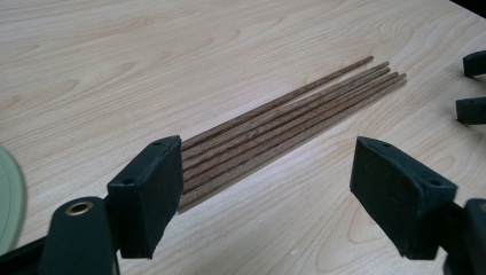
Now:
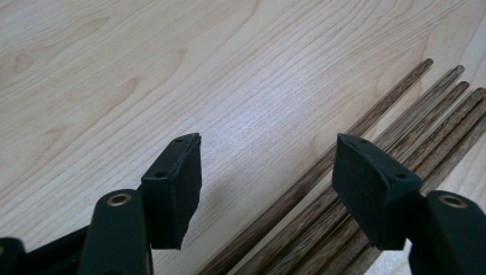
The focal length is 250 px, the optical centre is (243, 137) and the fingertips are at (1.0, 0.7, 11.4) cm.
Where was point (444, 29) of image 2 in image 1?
[382, 46]
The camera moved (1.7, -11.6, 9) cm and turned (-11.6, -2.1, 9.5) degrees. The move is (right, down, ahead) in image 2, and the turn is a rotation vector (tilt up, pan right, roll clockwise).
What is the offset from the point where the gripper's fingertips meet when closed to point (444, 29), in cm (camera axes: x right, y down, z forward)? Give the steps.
Match in image 1: (382, 46)
Lens distortion: small
With the camera's turn undone = (382, 46) rotated by (11.6, 2.1, -9.5) degrees = (387, -46)
Shift in y = -46 − 29 = -75 px
Pixels from centre = -46 − 137 = -183 px
Depth = (focal length × move down − pixels from centre × move ahead) ÷ shift = (250 × (-11.6) − (-183) × 9) ÷ (-75) = (-2900 − (-1647)) ÷ (-75) = -1253 ÷ (-75) = 16.7 cm
Right of the camera ≈ 13.6 cm
Down from the camera ≈ -7.4 cm
Offset = (right, down, depth) − fingertips = (13.6, -7.4, 16.7) − (1.0, 0.7, 11.4) = (12.6, -8.1, 5.3) cm
Between the fingers? no
